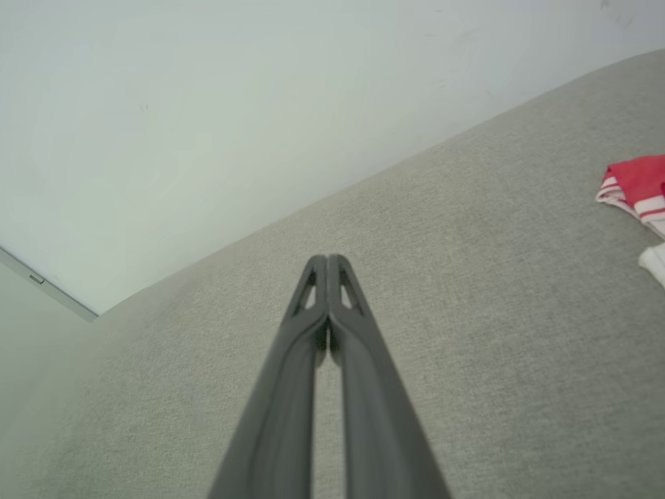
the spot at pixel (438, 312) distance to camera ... 0.245 metres.
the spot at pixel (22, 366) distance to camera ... 0.868 metres.
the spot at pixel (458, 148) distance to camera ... 0.408 metres.
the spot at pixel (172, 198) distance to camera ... 0.744 metres.
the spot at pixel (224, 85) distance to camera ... 0.592 metres.
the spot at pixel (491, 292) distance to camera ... 0.235 metres.
